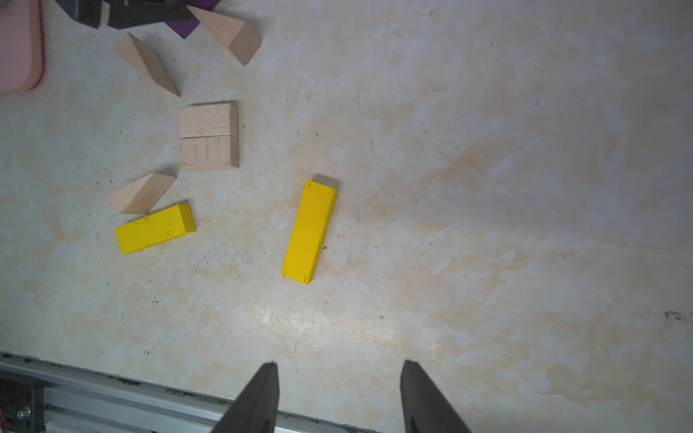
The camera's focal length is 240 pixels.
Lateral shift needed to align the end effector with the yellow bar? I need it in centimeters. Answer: 20.5 centimeters to the left
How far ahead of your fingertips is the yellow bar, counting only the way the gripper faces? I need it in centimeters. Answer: 16.9 centimeters
